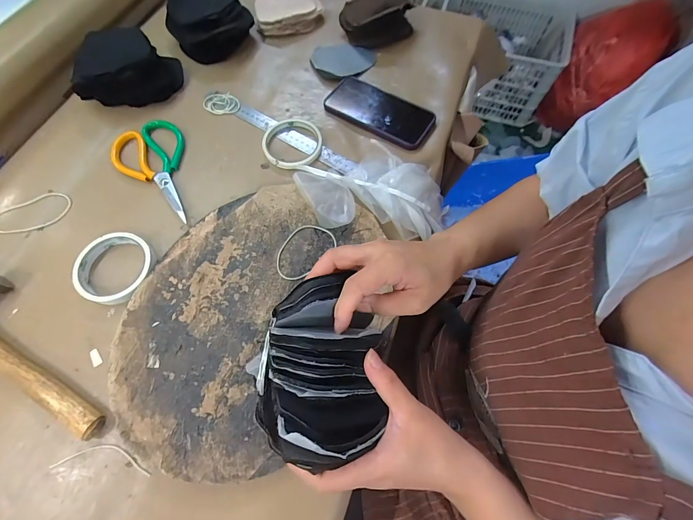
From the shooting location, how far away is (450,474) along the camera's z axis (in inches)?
9.37

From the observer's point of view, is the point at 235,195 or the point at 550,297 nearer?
the point at 550,297

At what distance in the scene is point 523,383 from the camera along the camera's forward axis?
24.8cm

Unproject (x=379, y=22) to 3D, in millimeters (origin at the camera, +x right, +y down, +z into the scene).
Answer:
(55, -395, 542)

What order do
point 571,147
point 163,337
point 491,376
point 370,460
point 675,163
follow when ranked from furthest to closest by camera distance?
point 163,337, point 571,147, point 491,376, point 370,460, point 675,163

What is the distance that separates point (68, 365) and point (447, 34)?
72.2cm

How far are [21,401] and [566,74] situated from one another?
1526 millimetres

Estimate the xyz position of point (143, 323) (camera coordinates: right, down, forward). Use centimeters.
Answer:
(-23.1, 7.2, 37.0)

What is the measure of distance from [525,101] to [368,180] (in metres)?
1.126

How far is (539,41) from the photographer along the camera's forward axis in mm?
1252

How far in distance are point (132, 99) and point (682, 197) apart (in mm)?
627

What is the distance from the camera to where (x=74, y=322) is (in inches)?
15.05

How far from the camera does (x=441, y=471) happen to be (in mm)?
238

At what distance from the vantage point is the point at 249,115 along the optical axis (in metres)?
0.505

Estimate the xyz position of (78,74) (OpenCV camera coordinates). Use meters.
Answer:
(-0.368, -0.255, 0.447)

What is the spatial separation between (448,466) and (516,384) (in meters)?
0.081

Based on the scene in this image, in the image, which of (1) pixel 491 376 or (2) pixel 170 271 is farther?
(2) pixel 170 271

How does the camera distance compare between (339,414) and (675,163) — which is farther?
(339,414)

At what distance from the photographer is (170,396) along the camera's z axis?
1.118 ft

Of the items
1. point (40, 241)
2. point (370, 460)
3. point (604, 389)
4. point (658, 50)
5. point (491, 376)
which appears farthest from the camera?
point (658, 50)

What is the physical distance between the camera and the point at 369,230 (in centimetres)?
41.9

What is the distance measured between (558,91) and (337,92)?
1.038 meters

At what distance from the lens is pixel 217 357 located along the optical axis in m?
0.357
